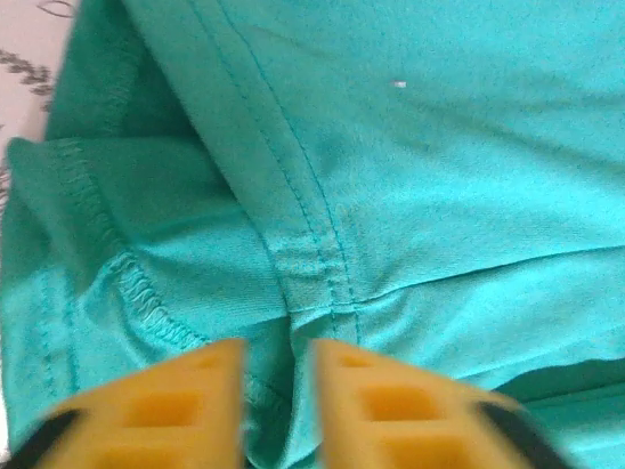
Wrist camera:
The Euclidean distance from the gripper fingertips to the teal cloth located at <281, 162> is 4.7 centimetres.
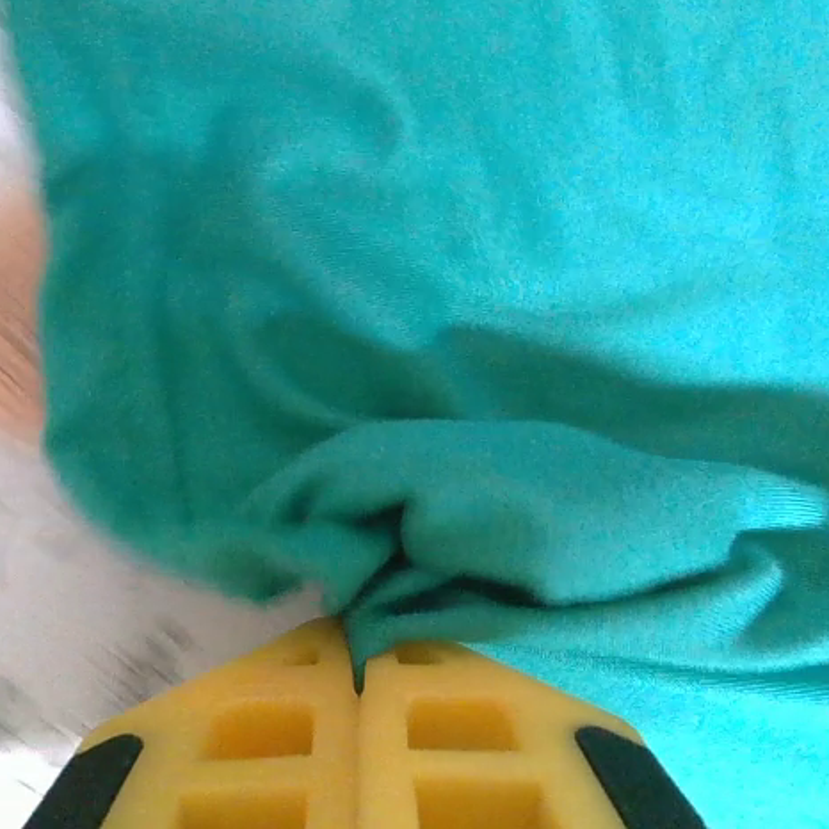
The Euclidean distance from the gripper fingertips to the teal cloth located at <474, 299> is 5.9 centimetres.
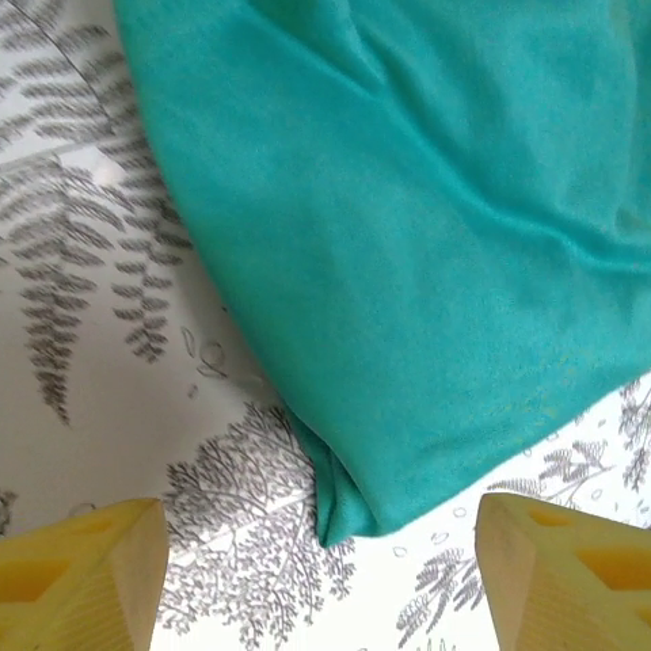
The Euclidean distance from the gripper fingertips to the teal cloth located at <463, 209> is 9.2 centimetres.
